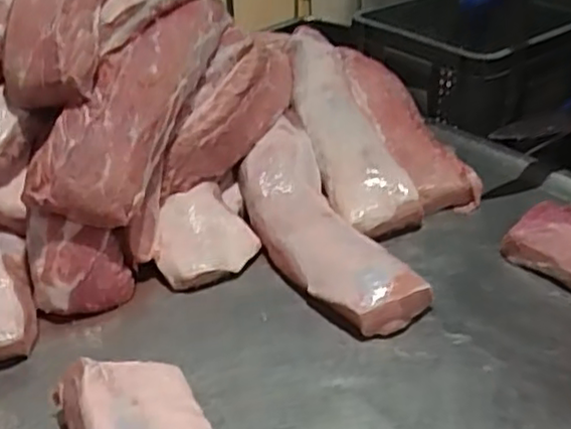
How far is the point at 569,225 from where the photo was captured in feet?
3.15

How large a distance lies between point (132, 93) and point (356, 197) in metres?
0.36

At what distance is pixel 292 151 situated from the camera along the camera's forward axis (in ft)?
3.46

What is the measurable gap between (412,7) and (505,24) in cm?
23.8

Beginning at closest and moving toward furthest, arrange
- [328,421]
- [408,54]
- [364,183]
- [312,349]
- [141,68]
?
1. [328,421]
2. [312,349]
3. [141,68]
4. [364,183]
5. [408,54]

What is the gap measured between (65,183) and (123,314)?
0.20 metres

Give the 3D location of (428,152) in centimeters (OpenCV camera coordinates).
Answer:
(24.0, -10.4, 114.2)

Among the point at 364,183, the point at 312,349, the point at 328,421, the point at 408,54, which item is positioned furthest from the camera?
the point at 408,54

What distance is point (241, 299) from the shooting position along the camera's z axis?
3.010ft

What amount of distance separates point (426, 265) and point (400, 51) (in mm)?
560

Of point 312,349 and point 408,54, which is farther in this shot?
point 408,54

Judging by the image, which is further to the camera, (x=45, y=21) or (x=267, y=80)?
(x=267, y=80)

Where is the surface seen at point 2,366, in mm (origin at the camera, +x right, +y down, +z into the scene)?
(-330, 177, 798)

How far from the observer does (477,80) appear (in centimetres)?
128.4

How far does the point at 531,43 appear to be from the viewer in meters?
1.27

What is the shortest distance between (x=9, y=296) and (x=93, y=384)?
0.20m

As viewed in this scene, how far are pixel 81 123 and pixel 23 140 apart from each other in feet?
0.29

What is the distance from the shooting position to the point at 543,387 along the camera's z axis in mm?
758

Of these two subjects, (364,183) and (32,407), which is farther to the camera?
(364,183)

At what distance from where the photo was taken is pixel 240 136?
3.407 feet

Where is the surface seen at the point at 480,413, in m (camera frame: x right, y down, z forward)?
(0.207, 0.211, 0.724)

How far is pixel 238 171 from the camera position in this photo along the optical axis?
1.07 metres

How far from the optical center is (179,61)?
0.97m
